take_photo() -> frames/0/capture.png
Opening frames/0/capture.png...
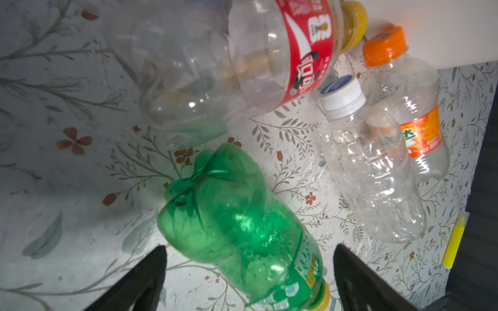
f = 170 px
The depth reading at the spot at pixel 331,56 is 96 millimetres.
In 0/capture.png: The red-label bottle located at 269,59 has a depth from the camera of 81 millimetres.
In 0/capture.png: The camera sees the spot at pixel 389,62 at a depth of 154 millimetres.
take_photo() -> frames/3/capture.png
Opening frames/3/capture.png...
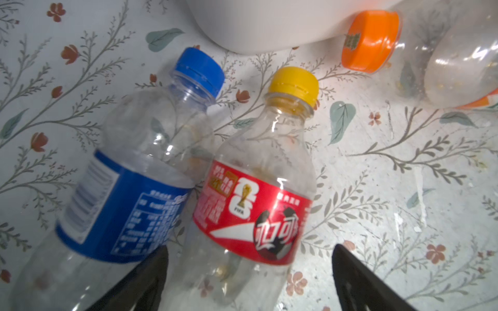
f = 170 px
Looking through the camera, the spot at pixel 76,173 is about 143 millimetres away.
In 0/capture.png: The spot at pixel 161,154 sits 117 millimetres from the camera.
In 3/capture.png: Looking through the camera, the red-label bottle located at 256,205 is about 76 millimetres away.
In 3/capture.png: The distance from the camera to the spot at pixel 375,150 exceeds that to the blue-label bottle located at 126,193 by 54 millimetres.
